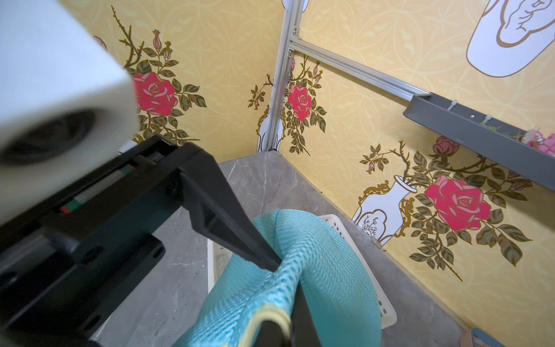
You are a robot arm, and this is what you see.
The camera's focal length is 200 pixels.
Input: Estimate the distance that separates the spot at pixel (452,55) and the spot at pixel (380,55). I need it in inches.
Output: 5.9
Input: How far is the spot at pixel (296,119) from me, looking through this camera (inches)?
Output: 30.0
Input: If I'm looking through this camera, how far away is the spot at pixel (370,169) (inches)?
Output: 23.0
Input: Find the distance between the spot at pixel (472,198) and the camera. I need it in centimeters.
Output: 42.3
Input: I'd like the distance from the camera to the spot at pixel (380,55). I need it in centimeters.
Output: 49.4
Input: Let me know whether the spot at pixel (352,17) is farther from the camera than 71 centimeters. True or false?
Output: False
